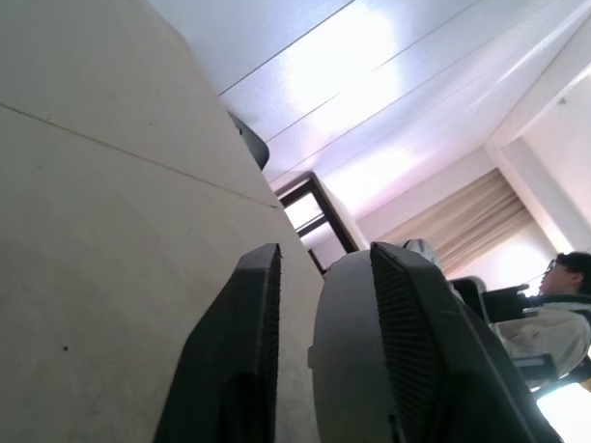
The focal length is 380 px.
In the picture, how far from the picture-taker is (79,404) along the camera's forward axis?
4.91 inches

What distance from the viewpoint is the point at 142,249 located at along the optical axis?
214 millimetres

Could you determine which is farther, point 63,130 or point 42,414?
point 63,130

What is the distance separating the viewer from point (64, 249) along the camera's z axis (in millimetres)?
160

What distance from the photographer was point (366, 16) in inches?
36.66

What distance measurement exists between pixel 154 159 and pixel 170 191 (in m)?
0.031

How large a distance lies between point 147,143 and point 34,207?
15.9cm

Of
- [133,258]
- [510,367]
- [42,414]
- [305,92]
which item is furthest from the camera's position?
[305,92]

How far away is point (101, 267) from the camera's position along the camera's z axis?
17.4cm

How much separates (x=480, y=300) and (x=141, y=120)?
11.51 inches

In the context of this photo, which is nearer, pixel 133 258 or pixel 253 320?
pixel 253 320

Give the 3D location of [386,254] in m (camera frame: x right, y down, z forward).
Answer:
(0.022, 0.008, 0.091)

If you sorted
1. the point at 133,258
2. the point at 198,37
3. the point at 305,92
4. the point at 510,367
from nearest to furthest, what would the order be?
the point at 510,367, the point at 133,258, the point at 198,37, the point at 305,92

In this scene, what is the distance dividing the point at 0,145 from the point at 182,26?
0.669 m

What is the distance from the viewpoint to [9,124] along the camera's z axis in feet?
0.574

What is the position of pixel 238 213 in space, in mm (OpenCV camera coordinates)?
(-64, -8, 420)

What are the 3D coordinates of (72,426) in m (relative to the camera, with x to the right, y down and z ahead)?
(-0.071, 0.066, 0.119)

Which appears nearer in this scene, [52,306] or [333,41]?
[52,306]

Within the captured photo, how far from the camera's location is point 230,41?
0.816 meters

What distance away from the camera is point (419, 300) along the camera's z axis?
0.069m

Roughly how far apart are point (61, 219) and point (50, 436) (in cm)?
9.3

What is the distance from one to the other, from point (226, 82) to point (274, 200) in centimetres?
39.9

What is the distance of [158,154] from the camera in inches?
12.34
